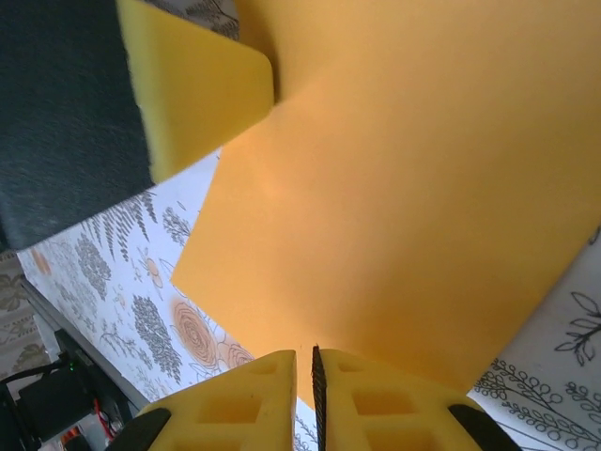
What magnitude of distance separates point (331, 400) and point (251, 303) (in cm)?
7.4

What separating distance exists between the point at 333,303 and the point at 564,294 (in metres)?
0.058

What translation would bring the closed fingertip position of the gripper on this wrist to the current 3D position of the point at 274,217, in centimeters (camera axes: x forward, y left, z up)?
(2.1, 1.0, 3.8)

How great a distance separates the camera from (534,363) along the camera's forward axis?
7.7 cm

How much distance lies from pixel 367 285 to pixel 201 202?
7.8 cm

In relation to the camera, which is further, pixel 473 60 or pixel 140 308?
pixel 140 308

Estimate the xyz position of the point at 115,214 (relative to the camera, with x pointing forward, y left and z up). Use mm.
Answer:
(212, 109, 6)

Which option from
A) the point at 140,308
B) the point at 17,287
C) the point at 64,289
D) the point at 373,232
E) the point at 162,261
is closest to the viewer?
the point at 373,232

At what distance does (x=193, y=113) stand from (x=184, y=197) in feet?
0.266

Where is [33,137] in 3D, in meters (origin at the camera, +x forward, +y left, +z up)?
(0.061, 0.045, 0.015)

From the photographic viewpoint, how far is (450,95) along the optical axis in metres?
0.071

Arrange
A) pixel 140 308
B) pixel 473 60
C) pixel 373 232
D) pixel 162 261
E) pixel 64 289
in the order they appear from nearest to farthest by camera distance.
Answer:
pixel 473 60 → pixel 373 232 → pixel 162 261 → pixel 140 308 → pixel 64 289

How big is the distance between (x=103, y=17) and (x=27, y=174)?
0.030 metres

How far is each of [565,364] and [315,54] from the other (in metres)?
0.086

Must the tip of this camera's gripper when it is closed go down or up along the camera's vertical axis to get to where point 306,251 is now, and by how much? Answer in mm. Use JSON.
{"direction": "up", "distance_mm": 28}

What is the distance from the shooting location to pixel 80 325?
1.291 ft

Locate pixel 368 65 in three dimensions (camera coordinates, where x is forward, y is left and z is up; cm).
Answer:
(8.0, -1.4, 3.5)

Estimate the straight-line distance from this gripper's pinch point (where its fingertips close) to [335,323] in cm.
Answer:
2.0

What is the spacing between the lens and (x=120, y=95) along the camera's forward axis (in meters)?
0.066

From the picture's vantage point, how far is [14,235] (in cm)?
6.9

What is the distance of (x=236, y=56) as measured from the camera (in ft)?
0.271

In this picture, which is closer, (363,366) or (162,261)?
(363,366)

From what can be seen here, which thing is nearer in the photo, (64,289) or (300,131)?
(300,131)

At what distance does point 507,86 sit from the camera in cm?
6.4

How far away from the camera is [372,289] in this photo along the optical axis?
0.097 m

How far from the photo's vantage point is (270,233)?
0.117 metres

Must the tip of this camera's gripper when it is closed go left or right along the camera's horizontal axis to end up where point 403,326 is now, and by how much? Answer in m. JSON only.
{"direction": "right", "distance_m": 0.024}
